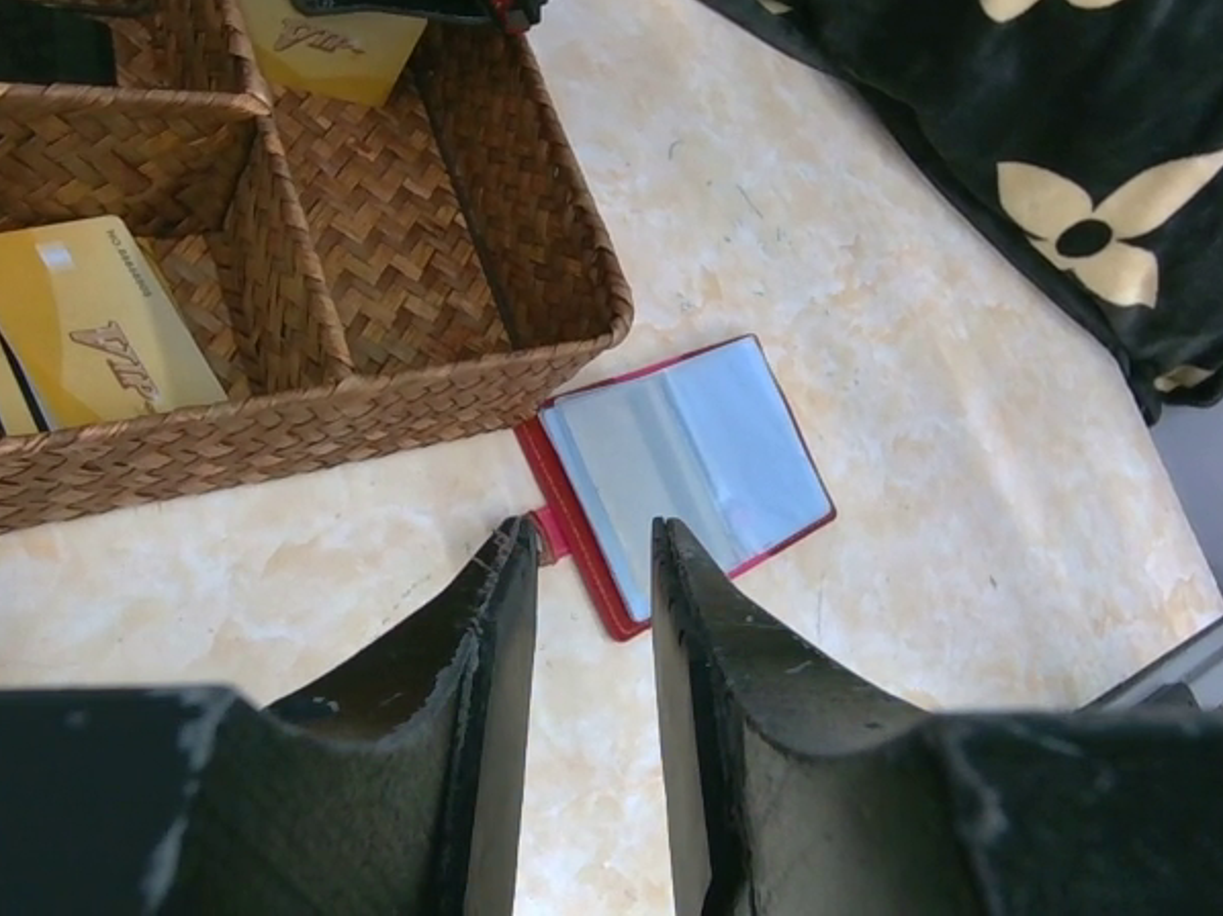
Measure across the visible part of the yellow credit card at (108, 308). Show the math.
Real size ≈ 5.0 cm
Endpoints: (20, 362), (157, 280)
Size in the image = √((157 − 20)² + (362 − 280)²) = 160 px
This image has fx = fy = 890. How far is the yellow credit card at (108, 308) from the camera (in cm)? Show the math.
Distance = focal length × real size ÷ size in the image = 890 × 5.0 ÷ 160 = 27.8 cm
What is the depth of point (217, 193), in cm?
29.3
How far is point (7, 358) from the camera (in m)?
0.252
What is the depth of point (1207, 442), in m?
0.733
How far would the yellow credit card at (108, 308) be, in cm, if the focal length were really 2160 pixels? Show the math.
Distance = focal length × real size ÷ size in the image = 2160 × 5.0 ÷ 160 = 67.5 cm
